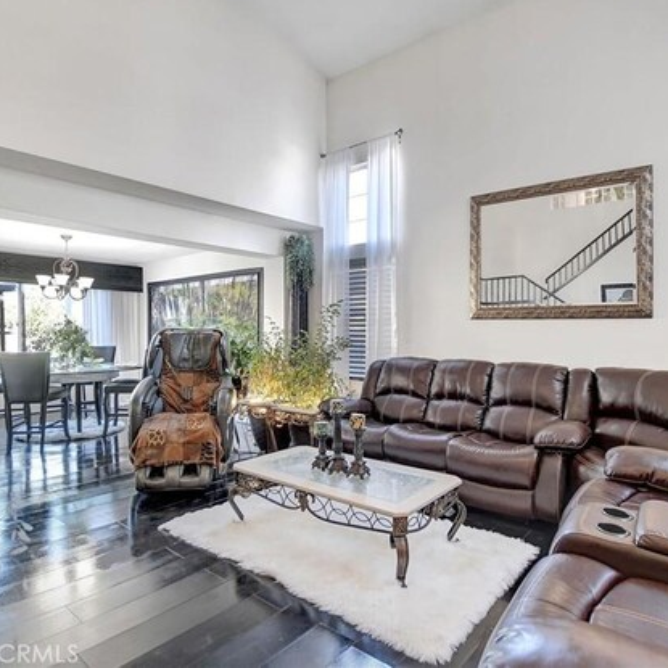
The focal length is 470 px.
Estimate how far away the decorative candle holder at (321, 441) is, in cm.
283.8
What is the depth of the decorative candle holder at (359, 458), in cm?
270.1
